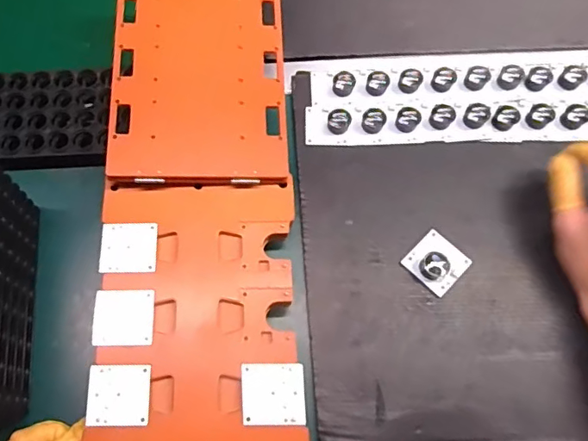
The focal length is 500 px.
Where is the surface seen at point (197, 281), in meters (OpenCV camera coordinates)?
(-0.082, 0.051, 0.414)

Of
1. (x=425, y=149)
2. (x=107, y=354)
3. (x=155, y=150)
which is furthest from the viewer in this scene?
(x=425, y=149)

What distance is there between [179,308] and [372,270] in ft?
0.571

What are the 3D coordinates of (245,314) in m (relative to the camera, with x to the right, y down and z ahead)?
(-0.041, 0.077, 0.409)

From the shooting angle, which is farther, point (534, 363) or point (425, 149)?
point (425, 149)

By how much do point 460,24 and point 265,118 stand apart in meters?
0.261

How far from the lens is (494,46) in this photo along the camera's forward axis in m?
0.566

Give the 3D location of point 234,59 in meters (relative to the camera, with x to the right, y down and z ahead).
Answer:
(-0.058, -0.153, 0.470)

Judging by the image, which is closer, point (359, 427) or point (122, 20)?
point (359, 427)

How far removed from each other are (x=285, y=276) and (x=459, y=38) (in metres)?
0.332

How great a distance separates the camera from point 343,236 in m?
0.474

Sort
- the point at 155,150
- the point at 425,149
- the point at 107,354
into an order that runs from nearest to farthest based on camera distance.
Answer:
the point at 107,354 → the point at 155,150 → the point at 425,149

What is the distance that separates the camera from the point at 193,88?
0.453 metres

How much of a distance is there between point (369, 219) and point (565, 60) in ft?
0.888

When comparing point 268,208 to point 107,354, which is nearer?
point 107,354

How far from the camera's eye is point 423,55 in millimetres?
555

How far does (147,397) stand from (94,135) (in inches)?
9.92

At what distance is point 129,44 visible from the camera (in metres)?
0.456

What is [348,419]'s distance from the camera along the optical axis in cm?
41.9

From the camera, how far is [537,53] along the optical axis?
0.563 m

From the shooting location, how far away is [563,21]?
0.584 meters

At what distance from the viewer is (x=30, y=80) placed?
0.475 m

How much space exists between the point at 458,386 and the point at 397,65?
0.319 metres
